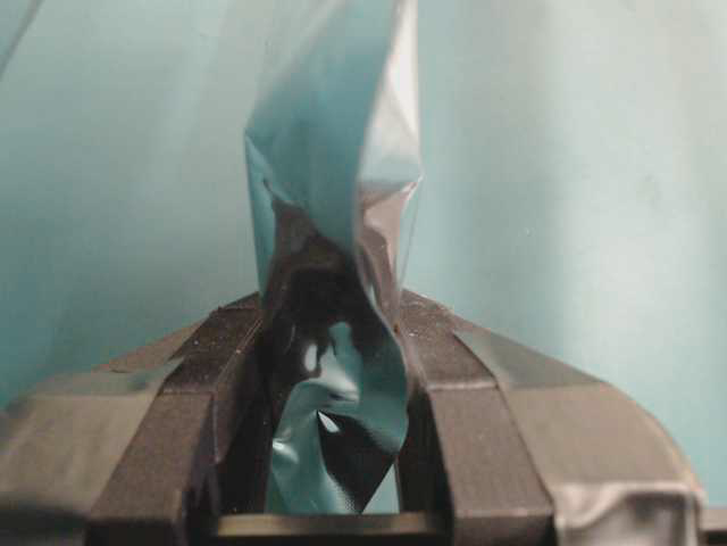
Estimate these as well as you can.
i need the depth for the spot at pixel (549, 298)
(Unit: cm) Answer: Roughly 18.5 cm
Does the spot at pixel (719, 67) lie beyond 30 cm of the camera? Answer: No
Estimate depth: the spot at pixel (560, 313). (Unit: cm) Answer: Roughly 18.4 cm
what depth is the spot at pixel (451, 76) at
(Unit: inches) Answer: Roughly 7.9 in
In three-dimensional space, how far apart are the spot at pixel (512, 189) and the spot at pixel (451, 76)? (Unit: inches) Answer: Roughly 1.4 in
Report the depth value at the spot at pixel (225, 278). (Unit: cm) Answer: Roughly 18.0 cm
